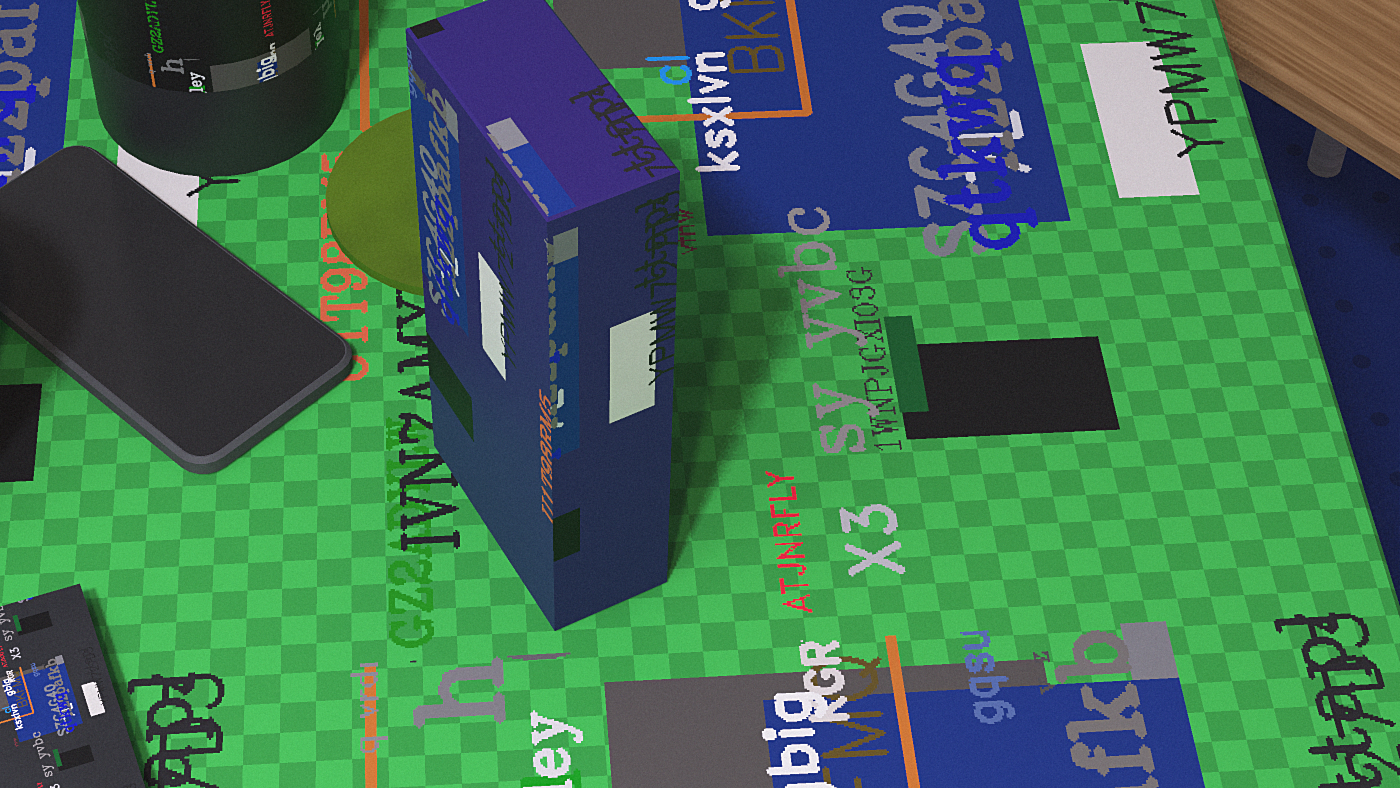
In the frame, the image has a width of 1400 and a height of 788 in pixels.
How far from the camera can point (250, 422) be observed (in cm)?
88.6

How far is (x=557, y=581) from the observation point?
2.716 ft

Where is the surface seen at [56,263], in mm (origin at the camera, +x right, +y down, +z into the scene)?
(-214, -43, 929)

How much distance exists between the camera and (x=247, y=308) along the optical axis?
0.918 meters

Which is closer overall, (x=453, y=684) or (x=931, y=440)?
(x=453, y=684)

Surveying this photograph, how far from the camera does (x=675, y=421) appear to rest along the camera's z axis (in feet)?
2.961

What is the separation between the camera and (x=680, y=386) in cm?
91.2

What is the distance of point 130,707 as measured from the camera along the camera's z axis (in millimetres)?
824

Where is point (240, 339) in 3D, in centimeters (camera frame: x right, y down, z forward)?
(-15.0, -1.8, 90.9)

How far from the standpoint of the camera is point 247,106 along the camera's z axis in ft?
3.109

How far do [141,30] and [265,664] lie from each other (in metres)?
0.225

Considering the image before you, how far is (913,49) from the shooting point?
3.352 ft

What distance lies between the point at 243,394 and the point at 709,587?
0.538 ft

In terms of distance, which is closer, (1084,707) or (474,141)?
(474,141)

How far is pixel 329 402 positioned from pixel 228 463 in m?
0.040

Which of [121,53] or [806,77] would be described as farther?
[806,77]

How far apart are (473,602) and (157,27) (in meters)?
0.223
